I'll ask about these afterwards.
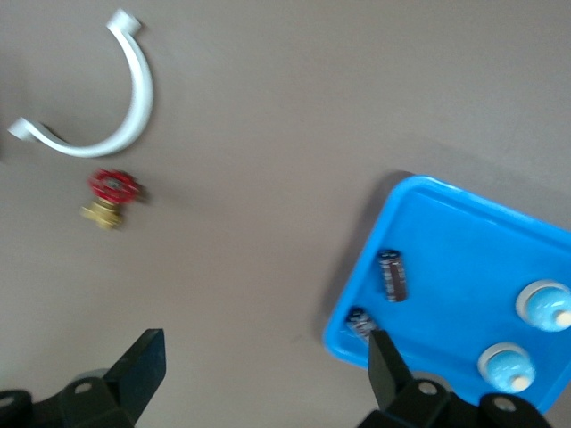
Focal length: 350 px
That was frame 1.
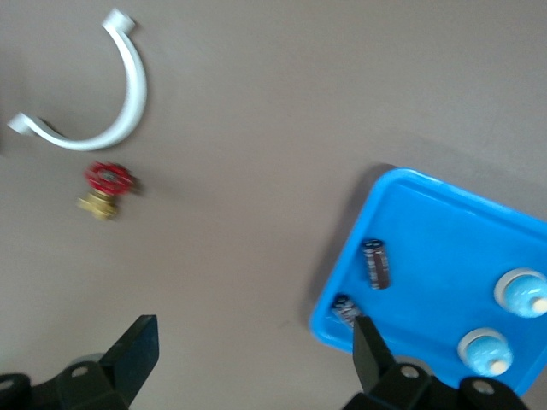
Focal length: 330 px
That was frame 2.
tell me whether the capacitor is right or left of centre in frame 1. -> right
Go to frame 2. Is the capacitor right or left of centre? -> right
